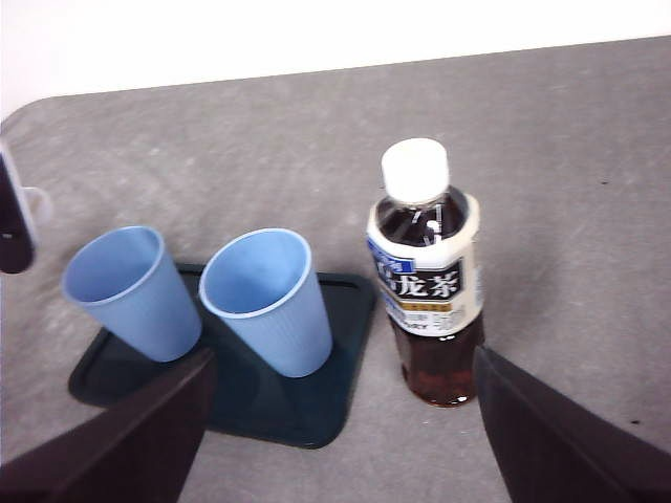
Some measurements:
Of the two upright gridlines in a rule-of-thirds overlay, which one, left or right, is more distant from the cups?
Right
Is there more horizontal room between the cups and the left edge of the photo than between it and the right edge?
No
